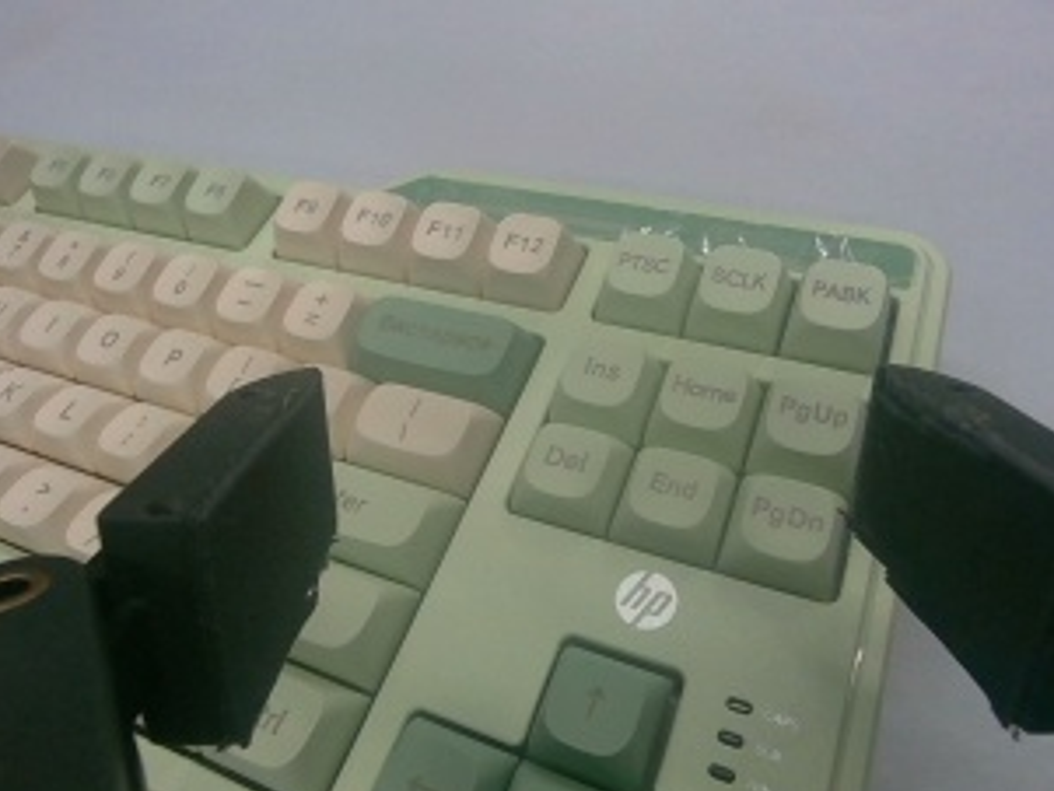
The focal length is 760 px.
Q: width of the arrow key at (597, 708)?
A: For the arrow key at (597, 708), the width is 0.7 inches.
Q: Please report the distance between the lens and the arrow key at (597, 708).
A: The arrow key at (597, 708) is at a depth of 4.3 inches.
